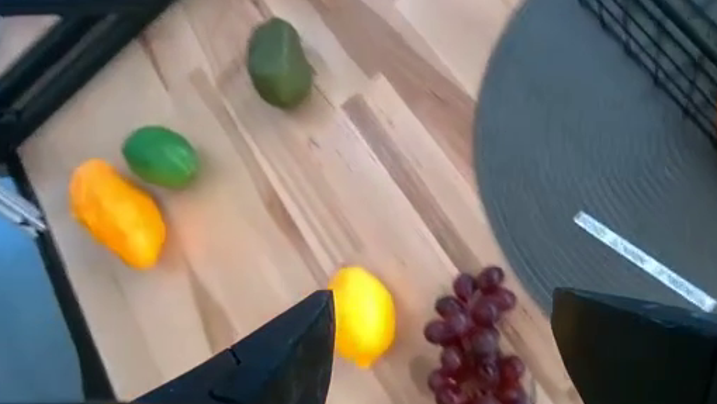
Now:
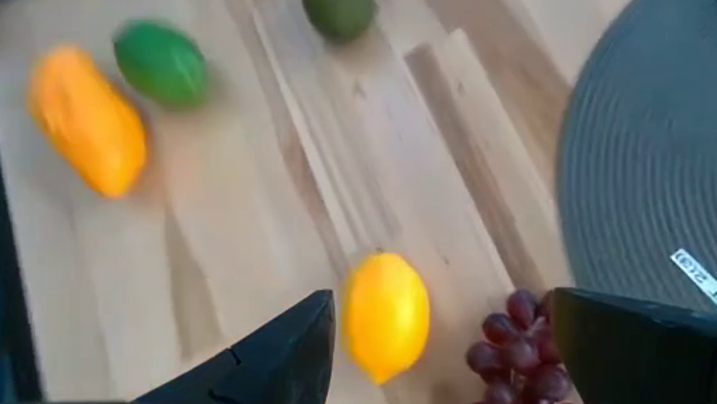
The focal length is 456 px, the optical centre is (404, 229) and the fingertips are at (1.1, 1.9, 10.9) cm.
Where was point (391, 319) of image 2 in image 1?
[360, 316]
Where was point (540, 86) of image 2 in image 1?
[451, 104]
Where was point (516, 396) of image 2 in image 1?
[464, 356]
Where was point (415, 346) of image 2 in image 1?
[387, 334]
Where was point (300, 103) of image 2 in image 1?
[271, 163]
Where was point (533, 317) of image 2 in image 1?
[471, 291]
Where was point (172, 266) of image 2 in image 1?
[200, 311]
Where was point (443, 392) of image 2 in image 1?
[417, 364]
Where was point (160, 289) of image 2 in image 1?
[195, 330]
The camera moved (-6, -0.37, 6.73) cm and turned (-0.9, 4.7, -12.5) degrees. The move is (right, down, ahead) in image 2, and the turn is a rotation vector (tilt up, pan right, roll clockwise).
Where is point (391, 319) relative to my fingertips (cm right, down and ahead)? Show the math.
Match in image 1: (360, 316)
Lens distortion: small
Without the rotation = (360, 316) rotated by (0.9, -4.7, 12.5) degrees = (305, 294)
Parallax in x = 305 - 391 = -86 px
Pixels from centre = 305 - 404 = -99 px
Depth = (focal length * move right - pixels from centre * move ahead) / parallax = (456 * (-6) - (-99) * 6.73) / (-86) = (-2736 - (-666.27)) / (-86) = -2069.73 / (-86) = 24.1 cm
Right of the camera = (x - centre x) * depth / focal length = (391 - 404) * 24.1 / 456 = -0.7 cm
Down from the camera = (y - centre y) * depth / focal length = (319 - 229) * 24.1 / 456 = 4.8 cm
From the fingertips = (right, down, depth) - fingertips = (-0.7, 4.8, 24.1) - (1.1, 1.9, 10.9) = (-1.8, 2.9, 13.2) cm
If I closed now, would that point be between the fingertips? no
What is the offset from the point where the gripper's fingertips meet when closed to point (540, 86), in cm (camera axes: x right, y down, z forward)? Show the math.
Match in image 1: (451, 104)
Lens distortion: small
Without the rotation = (451, 104) rotated by (0.9, -4.7, 12.5) degrees = (440, 106)
Parallax in x = 440 - 540 = -100 px
Pixels from centre = 440 - 404 = 36 px
Depth = (focal length * move right - pixels from centre * move ahead) / parallax = (456 * (-6) - 36 * 6.73) / (-100) = (-2736 - 242.28) / (-100) = -2978.28 / (-100) = 29.8 cm
Right of the camera = (x - centre x) * depth / focal length = (540 - 404) * 29.8 / 456 = 8.9 cm
Down from the camera = (y - centre y) * depth / focal length = (86 - 229) * 29.8 / 456 = -9.3 cm
From the fingertips = (right, down, depth) - fingertips = (8.9, -9.3, 29.8) - (1.1, 1.9, 10.9) = (7.8, -11.2, 18.9) cm
If I closed now, would that point be between the fingertips? no
